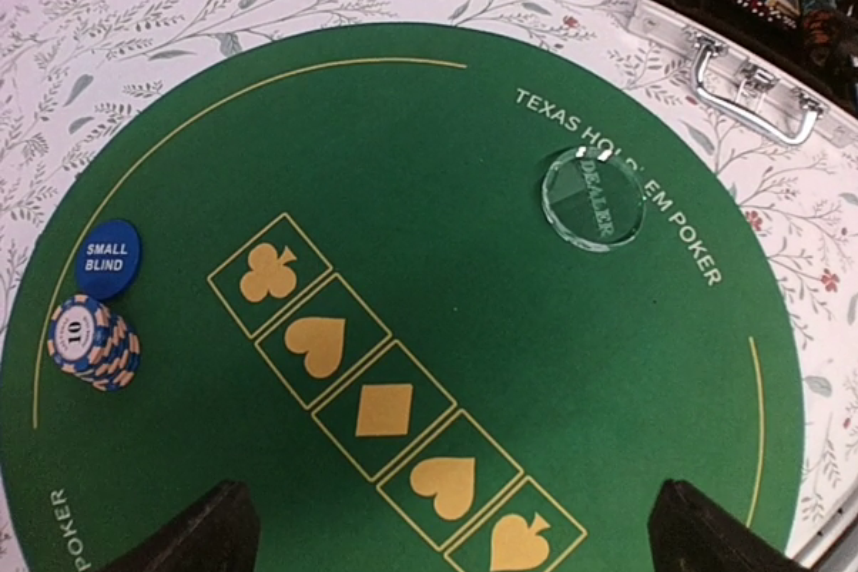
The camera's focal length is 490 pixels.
[request] Counting objects from the left edge of the photo, would the blue small-blind disc be counted before the case handle?
[reply] Yes.
[request] Which appears later when sweeping across the photo from right to left, the blue small-blind disc or the case handle?
[reply] The blue small-blind disc.
